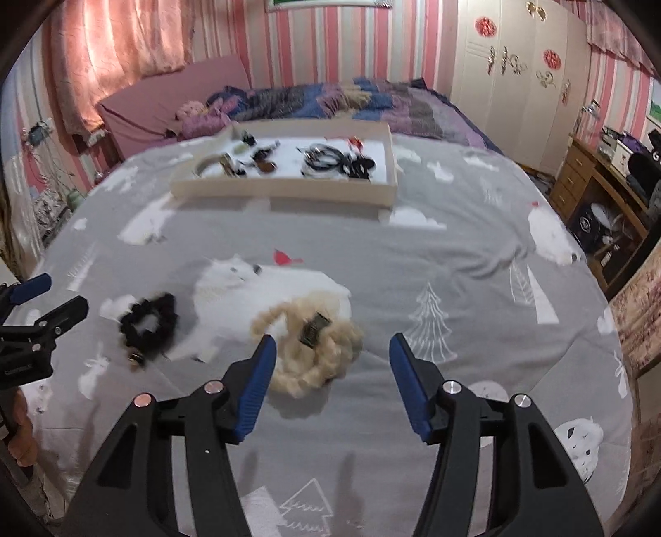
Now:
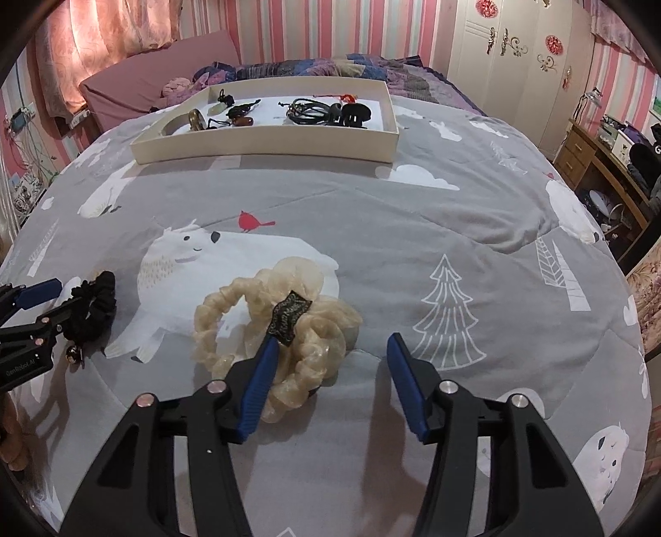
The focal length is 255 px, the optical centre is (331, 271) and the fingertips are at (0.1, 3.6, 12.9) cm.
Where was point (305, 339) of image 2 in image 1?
[326, 344]
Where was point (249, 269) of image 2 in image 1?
[285, 295]
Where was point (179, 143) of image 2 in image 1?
[215, 186]
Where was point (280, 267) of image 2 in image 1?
[309, 296]
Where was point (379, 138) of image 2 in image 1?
[382, 189]
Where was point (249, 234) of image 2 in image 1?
[283, 268]
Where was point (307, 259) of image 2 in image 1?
[328, 291]
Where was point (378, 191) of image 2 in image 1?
[380, 233]
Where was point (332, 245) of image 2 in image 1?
[346, 277]
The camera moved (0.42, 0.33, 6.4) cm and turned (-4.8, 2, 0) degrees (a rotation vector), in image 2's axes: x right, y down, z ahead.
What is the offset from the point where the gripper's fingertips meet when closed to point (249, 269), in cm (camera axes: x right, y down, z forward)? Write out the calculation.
In image 1: (285, 295)
Lens distortion: too large to triangulate
Estimated depth ≈ 15.5 cm
Right of the camera = (x − centre x) × depth ÷ focal length = (249 − 331) × 15.5 ÷ 255 = -5.0 cm
Down from the camera = (y − centre y) × depth ÷ focal length = (269 − 271) × 15.5 ÷ 255 = -0.1 cm
Offset = (right, down, depth) − fingertips = (-5.0, -0.1, 15.5) − (0.1, 3.6, 12.9) = (-5.1, -3.7, 2.6) cm
Between the fingers? no
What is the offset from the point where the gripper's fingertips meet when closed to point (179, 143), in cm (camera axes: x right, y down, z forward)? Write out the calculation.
In image 1: (215, 186)
Lens distortion: too large to triangulate
Estimated depth ≈ 22.3 cm
Right of the camera ≈ -17.1 cm
Down from the camera ≈ -14.4 cm
Offset = (right, down, depth) − fingertips = (-17.1, -14.4, 22.3) − (0.1, 3.6, 12.9) = (-17.2, -18.0, 9.4) cm
Between the fingers? no
